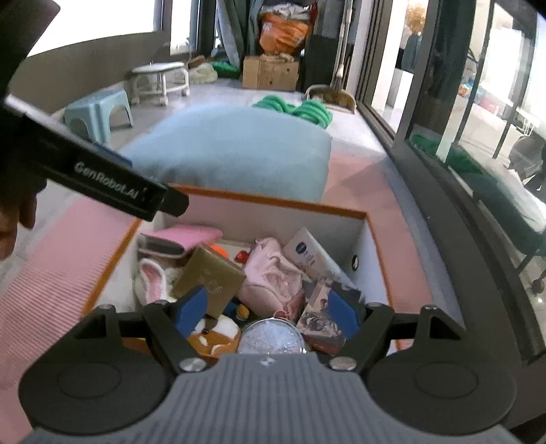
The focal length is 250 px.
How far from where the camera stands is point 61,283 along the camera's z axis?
0.268 meters

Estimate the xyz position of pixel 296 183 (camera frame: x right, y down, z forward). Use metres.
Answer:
(0.046, -0.063, 0.371)

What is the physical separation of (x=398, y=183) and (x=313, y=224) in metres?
0.430

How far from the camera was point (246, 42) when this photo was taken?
4.378 feet

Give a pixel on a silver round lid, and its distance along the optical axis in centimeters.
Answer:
(271,336), 22.6 centimeters

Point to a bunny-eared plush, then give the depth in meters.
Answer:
(153, 280), 0.235 meters

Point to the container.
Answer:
[375,235]

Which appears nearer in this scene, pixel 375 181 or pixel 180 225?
pixel 180 225

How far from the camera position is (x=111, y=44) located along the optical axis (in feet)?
2.159

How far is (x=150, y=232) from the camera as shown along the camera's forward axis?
0.910ft

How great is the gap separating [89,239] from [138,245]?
18.0cm

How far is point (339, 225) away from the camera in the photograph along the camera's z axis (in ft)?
1.017

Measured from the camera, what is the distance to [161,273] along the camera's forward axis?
234 mm

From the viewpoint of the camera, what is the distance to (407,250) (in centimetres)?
41.3

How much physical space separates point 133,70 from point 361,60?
1.195 m

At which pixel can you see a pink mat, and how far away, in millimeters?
(65, 246), 322 millimeters

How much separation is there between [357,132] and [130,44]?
3.542 ft

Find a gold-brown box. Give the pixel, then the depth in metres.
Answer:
(207, 276), 0.225 metres

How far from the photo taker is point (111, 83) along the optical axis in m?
0.749

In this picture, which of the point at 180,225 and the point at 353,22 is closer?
the point at 180,225

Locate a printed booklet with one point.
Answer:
(324, 314)

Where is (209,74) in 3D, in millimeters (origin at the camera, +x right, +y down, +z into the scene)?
(-357, -954, 1317)

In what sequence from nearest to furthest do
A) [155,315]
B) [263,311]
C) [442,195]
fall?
[155,315], [263,311], [442,195]
